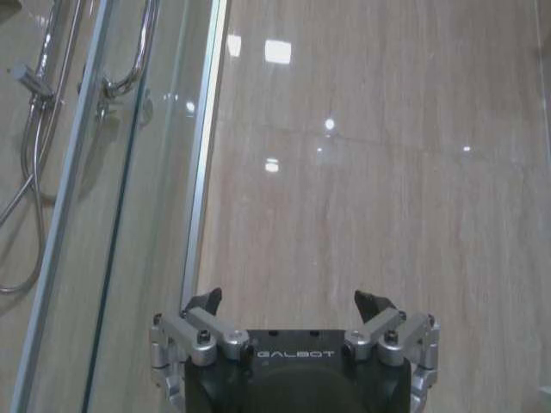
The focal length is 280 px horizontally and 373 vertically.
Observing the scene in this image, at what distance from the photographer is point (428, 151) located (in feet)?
1.941

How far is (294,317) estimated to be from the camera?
1.752ft

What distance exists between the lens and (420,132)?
1.959 feet

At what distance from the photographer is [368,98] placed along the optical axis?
0.607m

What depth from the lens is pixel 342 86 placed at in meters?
0.608

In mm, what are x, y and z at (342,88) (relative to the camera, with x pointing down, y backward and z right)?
(-196, -608, 139)

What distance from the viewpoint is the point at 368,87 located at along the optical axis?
0.609 m

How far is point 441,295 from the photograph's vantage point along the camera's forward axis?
0.548 meters

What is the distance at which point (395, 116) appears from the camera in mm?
602

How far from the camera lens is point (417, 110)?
60.2 cm

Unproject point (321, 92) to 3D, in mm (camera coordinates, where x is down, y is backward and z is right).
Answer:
(-188, -606, 94)
